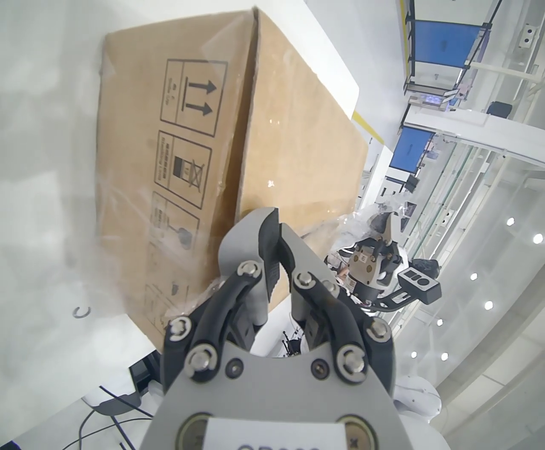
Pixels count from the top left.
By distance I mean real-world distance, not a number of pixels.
Going straight from the spot at pixel (212, 272) to the spot at pixel (457, 98) covers 6.59 m.
The depth of the spot at pixel (212, 272) is 0.12 m.
The camera sees the spot at pixel (483, 249) at a depth of 4.85 m.
The scene depth at the spot at pixel (437, 94) is 4.38 m.
Looking through the camera, the spot at pixel (459, 42) is about 2.64 m away.
Of the spot at pixel (220, 104) and the spot at pixel (493, 307), the one nearer the lens is the spot at pixel (220, 104).
